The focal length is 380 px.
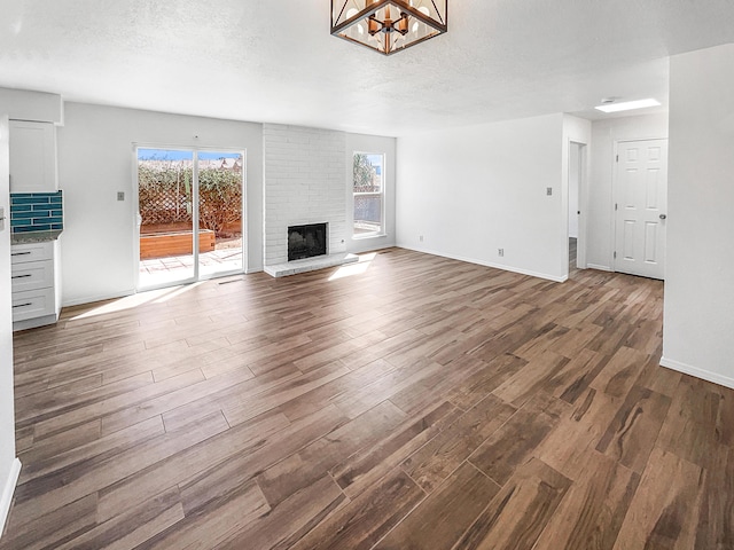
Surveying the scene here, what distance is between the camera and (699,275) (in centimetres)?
295

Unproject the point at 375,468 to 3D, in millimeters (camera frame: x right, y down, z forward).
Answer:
(45, 1006, 1991)

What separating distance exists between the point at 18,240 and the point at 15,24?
2359mm

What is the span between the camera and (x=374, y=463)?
203 centimetres

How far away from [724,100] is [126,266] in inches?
253

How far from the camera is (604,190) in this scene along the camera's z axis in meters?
6.32

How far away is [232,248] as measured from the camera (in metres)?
6.59

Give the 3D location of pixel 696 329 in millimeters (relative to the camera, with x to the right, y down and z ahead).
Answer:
(2576, 426, 2988)

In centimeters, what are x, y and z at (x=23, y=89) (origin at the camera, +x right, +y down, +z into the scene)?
(-357, -193, 398)

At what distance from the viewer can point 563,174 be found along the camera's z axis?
18.4 feet

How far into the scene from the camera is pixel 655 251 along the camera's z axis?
5.90 metres

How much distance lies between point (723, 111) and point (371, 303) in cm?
361

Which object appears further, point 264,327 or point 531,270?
point 531,270

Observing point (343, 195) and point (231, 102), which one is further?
point (343, 195)

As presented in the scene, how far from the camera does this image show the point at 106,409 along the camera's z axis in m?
2.53

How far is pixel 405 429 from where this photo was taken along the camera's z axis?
2320 millimetres

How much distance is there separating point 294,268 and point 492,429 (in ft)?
15.4

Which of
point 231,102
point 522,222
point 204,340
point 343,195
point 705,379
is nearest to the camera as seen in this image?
point 705,379

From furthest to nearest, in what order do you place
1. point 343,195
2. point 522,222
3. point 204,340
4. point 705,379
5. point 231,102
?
point 343,195, point 522,222, point 231,102, point 204,340, point 705,379

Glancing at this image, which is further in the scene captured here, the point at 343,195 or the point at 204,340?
the point at 343,195

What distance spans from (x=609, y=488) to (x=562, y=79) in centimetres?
362

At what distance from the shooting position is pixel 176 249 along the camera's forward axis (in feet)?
19.3

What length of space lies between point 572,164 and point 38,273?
30.6ft
